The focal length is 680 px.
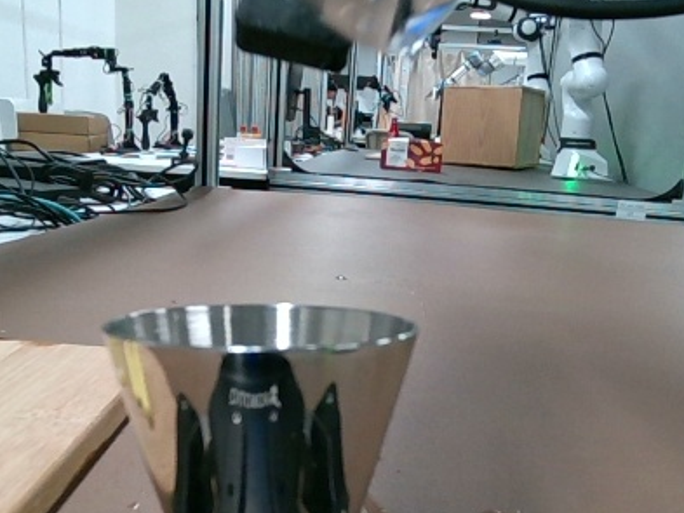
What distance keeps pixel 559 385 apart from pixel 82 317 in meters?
0.325

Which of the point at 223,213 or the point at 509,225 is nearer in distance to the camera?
the point at 223,213

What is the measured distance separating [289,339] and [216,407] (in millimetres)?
52

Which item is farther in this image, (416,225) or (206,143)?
(206,143)

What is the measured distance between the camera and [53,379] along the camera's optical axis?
0.316 m

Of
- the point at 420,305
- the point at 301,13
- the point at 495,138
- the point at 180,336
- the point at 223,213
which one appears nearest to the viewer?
the point at 180,336

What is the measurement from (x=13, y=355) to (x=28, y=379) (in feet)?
0.127

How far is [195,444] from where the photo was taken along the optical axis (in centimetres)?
8.8

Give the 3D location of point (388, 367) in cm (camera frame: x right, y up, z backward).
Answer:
(0.7, -1.6, -9.6)

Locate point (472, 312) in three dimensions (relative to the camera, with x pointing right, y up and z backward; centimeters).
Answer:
(10.9, -4.7, -56.6)

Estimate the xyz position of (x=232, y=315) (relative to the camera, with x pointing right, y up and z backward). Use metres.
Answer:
(-0.023, -0.012, -0.140)

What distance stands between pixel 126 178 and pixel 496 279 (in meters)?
0.752

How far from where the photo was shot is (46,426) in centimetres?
26.9

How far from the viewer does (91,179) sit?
1.105m

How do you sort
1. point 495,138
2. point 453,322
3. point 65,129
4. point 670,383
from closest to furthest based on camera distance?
point 670,383
point 453,322
point 65,129
point 495,138

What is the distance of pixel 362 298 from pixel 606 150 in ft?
7.102

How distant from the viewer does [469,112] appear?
110.30 inches

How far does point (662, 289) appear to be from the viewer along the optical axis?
709 millimetres

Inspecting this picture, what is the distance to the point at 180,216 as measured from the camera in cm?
97.8

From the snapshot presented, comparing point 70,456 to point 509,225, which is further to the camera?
point 509,225

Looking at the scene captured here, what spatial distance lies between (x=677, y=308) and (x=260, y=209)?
0.676 m

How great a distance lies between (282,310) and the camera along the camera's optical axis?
0.144 meters

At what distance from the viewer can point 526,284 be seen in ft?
2.270
